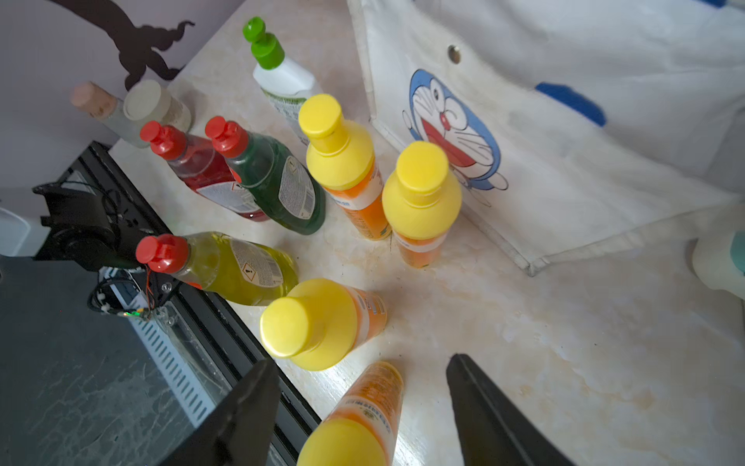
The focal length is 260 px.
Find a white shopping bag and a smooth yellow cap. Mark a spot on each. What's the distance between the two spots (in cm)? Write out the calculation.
White shopping bag: pixel (565, 196), depth ≈ 19.6 cm
Smooth yellow cap: pixel (342, 444), depth ≈ 14.5 cm
Gap in the image plane ≈ 21.1 cm
Depth gap = 19.6 - 14.5 = 5.1 cm
Distance = √(gap in the image plane² + depth gap²) = √(21.1² + 5.1²) = 21.7 cm
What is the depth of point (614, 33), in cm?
21.2
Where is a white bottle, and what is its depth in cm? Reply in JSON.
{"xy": [288, 83], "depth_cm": 29.8}
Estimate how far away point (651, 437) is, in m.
0.269
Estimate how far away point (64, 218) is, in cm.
31.5
